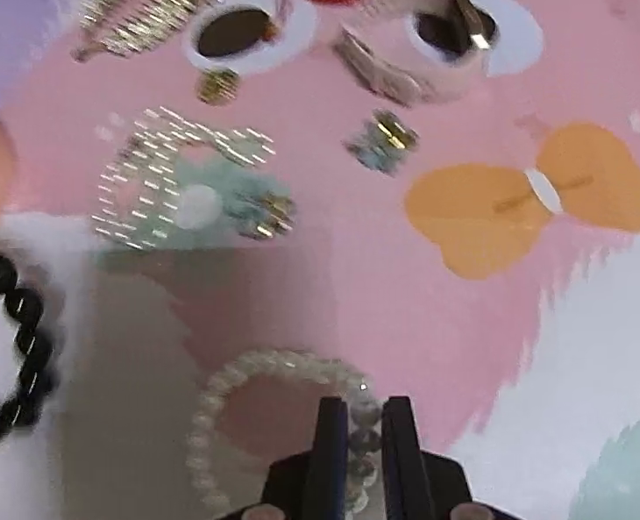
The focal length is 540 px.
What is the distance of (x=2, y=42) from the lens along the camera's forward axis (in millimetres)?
291

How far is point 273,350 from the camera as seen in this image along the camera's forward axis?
185 millimetres

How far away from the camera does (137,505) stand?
0.167 meters

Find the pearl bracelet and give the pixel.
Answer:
(221, 423)

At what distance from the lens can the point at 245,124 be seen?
229mm

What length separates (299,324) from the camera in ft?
0.617

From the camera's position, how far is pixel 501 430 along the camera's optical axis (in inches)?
6.45

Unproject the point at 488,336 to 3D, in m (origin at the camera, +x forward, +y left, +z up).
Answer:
(0.178, -0.058, -0.026)

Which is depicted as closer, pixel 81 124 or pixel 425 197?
pixel 425 197

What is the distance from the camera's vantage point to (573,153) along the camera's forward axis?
0.673ft

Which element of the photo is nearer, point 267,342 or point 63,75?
point 267,342

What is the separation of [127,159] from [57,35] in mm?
130

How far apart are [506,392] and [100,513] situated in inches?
5.90

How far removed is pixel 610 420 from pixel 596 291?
0.048m

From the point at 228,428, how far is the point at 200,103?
0.146 meters

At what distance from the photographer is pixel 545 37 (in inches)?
9.28

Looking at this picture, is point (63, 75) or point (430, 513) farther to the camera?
point (63, 75)

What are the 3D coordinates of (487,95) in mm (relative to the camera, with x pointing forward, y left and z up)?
(223, -73, 74)
